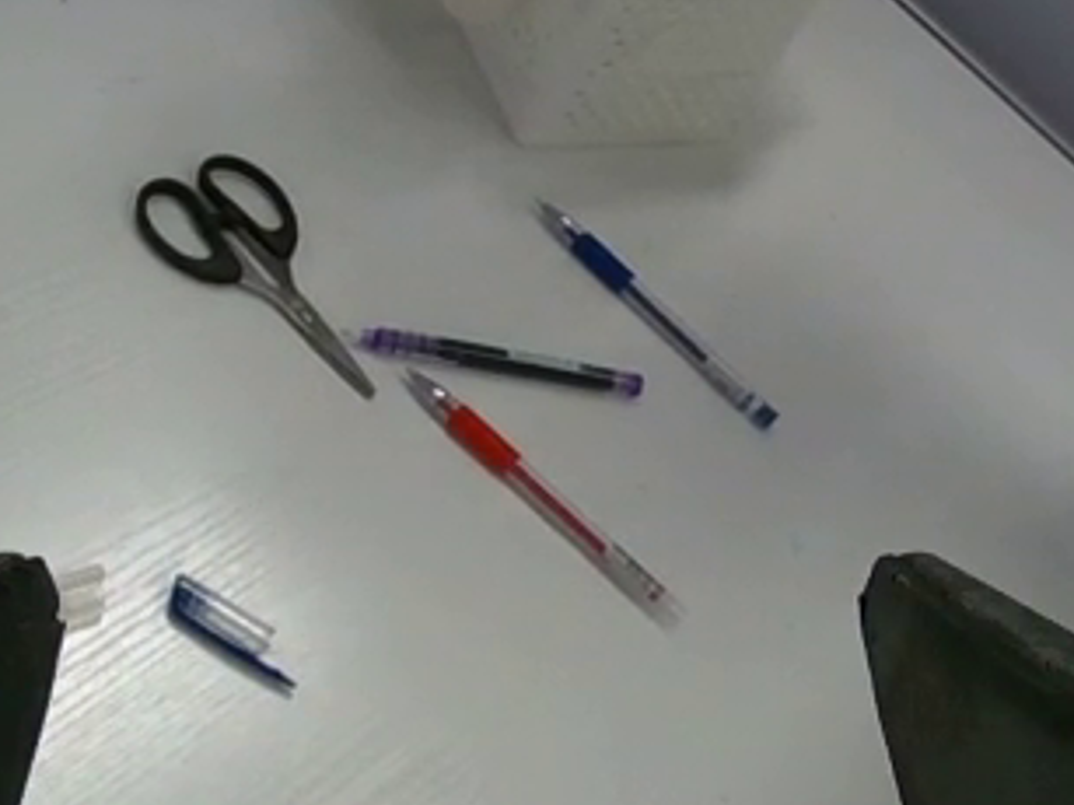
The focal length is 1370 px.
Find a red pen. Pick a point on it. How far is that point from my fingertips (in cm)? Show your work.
Where the fingertips would meet: pixel (456, 579), depth ≈ 14.9 cm
Red pen: pixel (537, 491), depth ≈ 50.0 cm
Ahead = object depth - fingertip depth = 50.0 - 14.9 = 35.1 cm
Right of the fingertips ≈ 1.6 cm
Down from the fingertips ≈ 0.6 cm
Straight-line distance = sqrt(ahead^2 + right^2 + down^2) = sqrt(35.1^2 + 1.6^2 + 0.6^2) = 35.1 cm
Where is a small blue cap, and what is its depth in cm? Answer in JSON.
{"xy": [222, 628], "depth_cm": 42.6}
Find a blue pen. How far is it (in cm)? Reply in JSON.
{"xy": [655, 313], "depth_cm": 57.6}
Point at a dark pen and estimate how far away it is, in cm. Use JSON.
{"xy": [505, 362], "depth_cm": 52.7}
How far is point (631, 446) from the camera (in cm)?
53.2
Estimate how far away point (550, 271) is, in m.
0.570
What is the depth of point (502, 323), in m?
0.543
